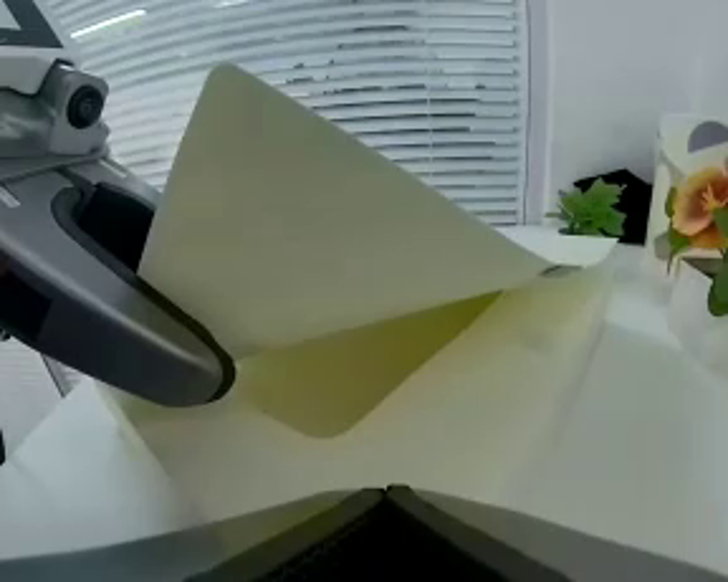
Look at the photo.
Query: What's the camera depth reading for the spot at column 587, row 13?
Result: 0.451 m
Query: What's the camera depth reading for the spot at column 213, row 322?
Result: 0.126 m
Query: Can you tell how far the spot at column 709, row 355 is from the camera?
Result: 0.215 m
